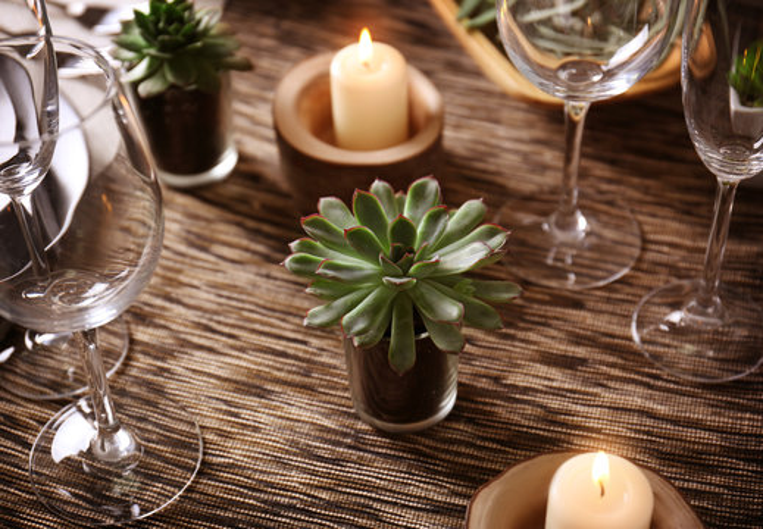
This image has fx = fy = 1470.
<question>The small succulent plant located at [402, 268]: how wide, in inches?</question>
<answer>My estimate is 3.9 in.</answer>
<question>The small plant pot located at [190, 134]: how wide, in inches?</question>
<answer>My estimate is 2.1 in.</answer>
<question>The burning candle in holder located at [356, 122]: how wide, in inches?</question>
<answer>My estimate is 3.5 in.</answer>
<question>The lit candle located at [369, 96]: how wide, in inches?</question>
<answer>My estimate is 1.6 in.</answer>
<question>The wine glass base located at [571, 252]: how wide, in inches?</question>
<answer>My estimate is 2.7 in.</answer>
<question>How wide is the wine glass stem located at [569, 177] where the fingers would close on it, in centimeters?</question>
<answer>The wine glass stem located at [569, 177]: about 0.8 cm.</answer>
